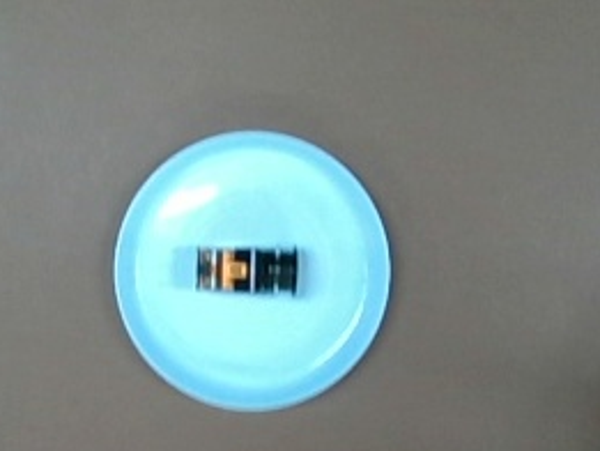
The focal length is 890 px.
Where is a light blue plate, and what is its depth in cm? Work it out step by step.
Position in the image: (249, 189)
Endpoints: (252, 132), (252, 410)
Apparent size = 410 - 132 = 278 px
Real size ≈ 18.7 cm
Distance from the camera = focal length · real size / apparent size = 890 · 18.7 / 278 = 59.9 cm
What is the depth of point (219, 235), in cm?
60.7
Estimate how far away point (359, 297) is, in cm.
60.5
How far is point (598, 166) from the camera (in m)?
0.594
